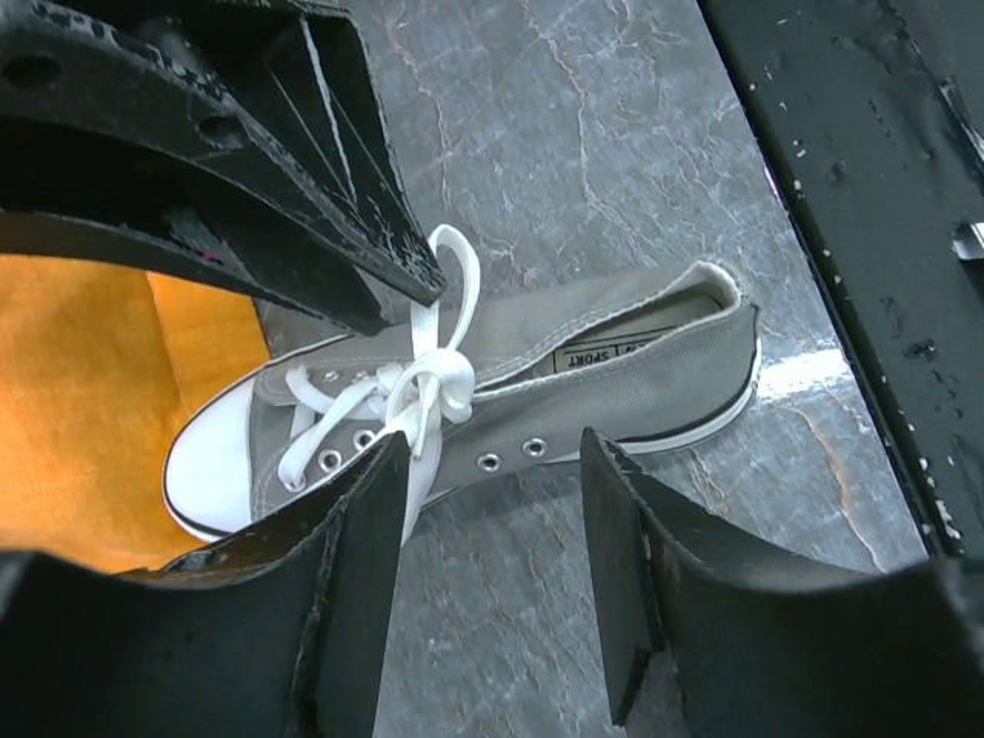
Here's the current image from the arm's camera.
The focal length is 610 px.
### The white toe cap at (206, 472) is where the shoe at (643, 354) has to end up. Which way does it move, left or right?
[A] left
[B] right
A

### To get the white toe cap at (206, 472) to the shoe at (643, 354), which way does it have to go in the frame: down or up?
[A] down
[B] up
B

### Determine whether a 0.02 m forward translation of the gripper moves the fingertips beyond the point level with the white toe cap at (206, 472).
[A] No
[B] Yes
A

